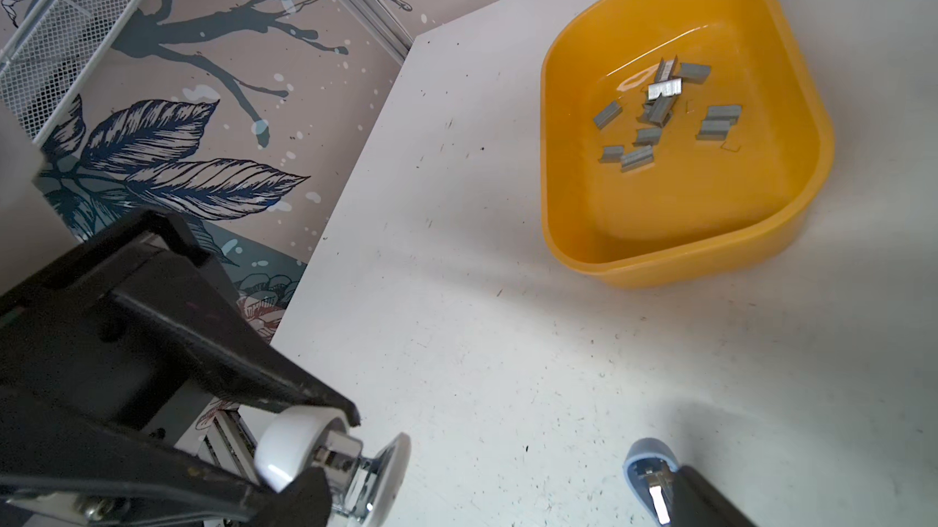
1. If I add a logo on one half, which half keeps it off the tray @ x=687, y=256, right or left?
left
2. If you stood in front of the camera looking at it, would the staples be on your left?
yes
